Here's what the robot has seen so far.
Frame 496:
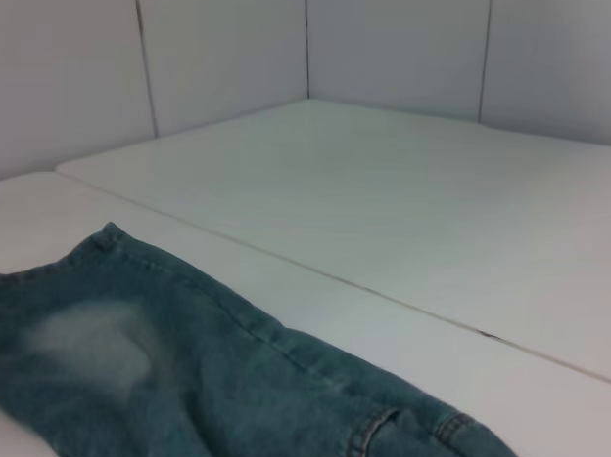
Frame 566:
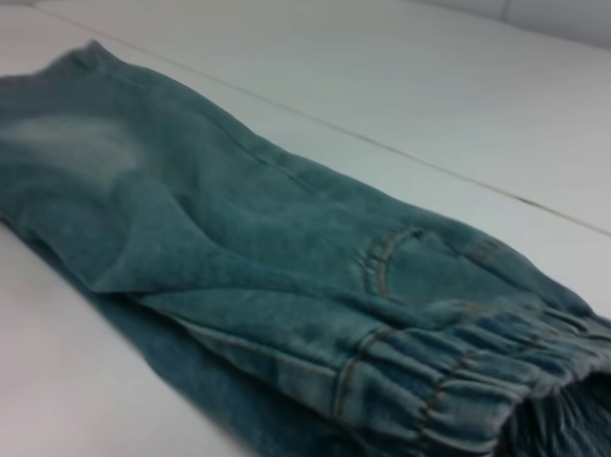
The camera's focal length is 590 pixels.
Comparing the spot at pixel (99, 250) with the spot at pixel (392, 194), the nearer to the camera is the spot at pixel (99, 250).
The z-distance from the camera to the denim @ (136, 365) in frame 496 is 0.428 m.
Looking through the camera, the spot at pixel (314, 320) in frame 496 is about 0.489 m away.
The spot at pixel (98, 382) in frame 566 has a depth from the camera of 0.229 m.
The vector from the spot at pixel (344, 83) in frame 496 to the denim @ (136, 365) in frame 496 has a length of 0.912 m.
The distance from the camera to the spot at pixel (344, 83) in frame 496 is 1.224 m.
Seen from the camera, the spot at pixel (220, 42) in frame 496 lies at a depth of 1.071 m.
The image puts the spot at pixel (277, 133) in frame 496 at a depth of 1.051 m.
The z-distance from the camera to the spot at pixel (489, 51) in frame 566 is 0.798 m.
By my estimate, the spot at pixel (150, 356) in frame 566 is 0.242 m from the camera.
